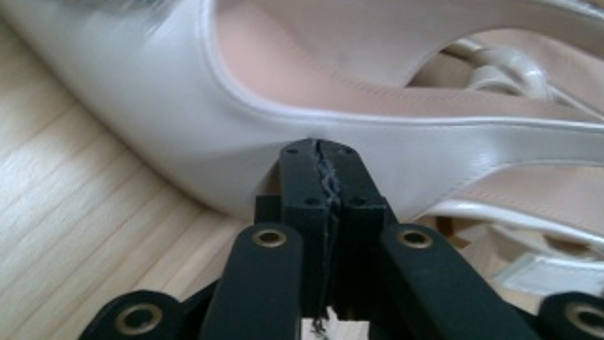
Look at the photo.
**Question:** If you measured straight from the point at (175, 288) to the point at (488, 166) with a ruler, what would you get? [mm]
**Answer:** 85 millimeters

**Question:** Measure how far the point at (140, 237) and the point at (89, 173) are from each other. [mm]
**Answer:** 21 millimeters

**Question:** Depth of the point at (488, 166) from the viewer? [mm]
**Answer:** 104 millimeters

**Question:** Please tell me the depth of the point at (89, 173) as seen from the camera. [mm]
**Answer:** 102 millimeters

